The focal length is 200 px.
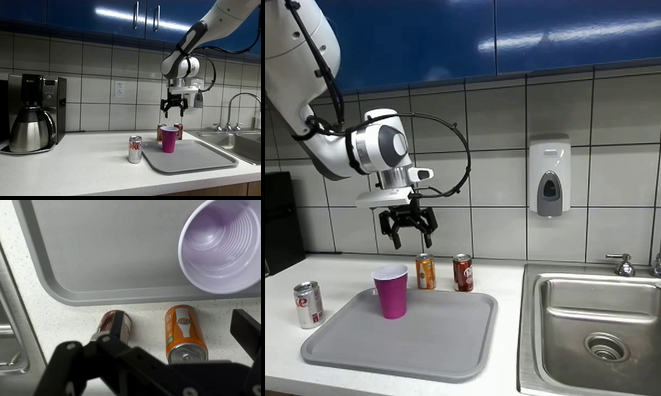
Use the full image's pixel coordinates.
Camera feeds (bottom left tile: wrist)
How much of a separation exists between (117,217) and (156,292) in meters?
0.130

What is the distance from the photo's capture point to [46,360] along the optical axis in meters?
0.443

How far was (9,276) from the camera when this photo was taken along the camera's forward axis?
36.1cm

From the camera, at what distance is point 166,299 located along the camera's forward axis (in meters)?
0.324

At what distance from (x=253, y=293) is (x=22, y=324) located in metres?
0.421

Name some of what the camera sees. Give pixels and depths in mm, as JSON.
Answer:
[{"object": "dark red can", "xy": [106, 320], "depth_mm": 341}, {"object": "orange can", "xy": [182, 322], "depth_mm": 290}]

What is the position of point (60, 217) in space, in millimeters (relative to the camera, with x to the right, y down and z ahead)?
(-104, -121, 302)

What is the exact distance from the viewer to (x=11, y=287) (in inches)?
14.59

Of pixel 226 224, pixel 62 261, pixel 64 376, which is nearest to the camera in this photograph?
pixel 64 376

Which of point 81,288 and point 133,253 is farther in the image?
point 81,288

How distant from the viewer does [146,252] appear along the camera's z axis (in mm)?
308

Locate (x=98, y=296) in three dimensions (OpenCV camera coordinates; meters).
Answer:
(-0.055, -0.002, 0.344)

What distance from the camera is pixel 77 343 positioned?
0.110m

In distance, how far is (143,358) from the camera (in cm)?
8.9

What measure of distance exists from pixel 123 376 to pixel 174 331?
197 mm

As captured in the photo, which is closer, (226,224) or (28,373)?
(226,224)

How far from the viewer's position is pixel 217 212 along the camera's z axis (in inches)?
9.94

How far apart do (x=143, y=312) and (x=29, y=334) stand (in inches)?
9.38
